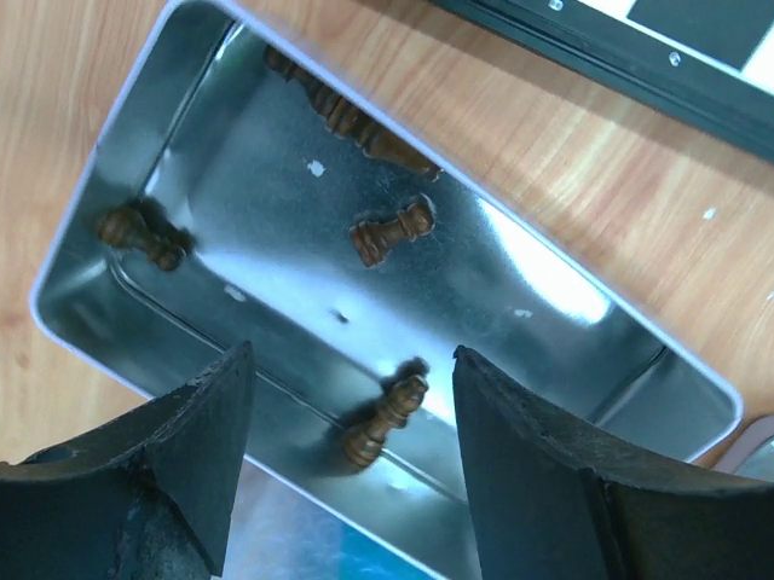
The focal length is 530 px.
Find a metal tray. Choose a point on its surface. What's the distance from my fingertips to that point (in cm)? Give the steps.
Where the fingertips would meet: at (354, 356), depth ≈ 14.9 cm
Metal tray: at (215, 150), depth ≈ 18.2 cm
Forward = object depth - fingertip depth = 18.2 - 14.9 = 3.3 cm
Right of the fingertips ≈ -4.9 cm
Down from the fingertips ≈ -6.8 cm
Total distance = √(forward² + right² + down²) = √(3.3² + (-4.9)² + (-6.8)²) = 9.0 cm
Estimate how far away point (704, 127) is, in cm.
14.5
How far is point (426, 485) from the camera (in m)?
0.23
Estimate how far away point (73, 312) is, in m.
0.17
